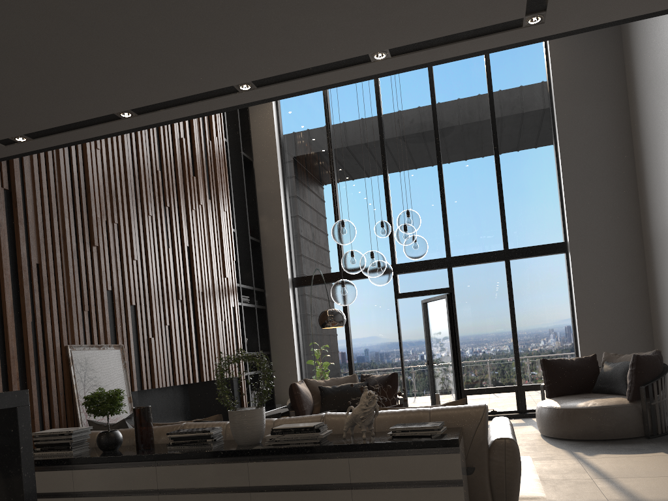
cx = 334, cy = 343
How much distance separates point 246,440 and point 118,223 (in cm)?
322

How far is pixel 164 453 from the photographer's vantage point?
3277 millimetres

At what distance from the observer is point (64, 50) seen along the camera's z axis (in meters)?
2.57

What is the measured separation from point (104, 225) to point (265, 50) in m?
3.14

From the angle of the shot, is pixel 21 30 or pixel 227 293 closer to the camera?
pixel 21 30

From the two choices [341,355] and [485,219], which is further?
[341,355]

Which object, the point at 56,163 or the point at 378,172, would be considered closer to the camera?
the point at 56,163

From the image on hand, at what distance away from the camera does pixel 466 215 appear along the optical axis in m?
8.83

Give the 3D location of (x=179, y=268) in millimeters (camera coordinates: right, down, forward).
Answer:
(-1759, -855, 6510)

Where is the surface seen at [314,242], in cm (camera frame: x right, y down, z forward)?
(-33, -167, 948)

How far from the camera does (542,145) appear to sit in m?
8.53

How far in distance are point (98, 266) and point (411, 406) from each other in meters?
7.74

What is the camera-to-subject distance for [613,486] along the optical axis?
14.0ft

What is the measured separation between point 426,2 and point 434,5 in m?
0.04

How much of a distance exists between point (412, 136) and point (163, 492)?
7.42 m

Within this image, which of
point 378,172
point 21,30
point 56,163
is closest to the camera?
point 21,30

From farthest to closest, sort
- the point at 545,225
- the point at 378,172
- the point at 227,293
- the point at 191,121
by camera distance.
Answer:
the point at 378,172 > the point at 545,225 > the point at 227,293 > the point at 191,121

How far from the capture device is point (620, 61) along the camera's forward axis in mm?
8004

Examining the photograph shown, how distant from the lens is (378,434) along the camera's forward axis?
10.7ft

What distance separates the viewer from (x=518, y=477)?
3199 mm

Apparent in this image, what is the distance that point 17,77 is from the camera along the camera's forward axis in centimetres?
276

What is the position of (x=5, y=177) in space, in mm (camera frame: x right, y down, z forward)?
(-2425, -1228, 4216)

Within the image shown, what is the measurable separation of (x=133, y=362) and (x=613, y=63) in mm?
7597
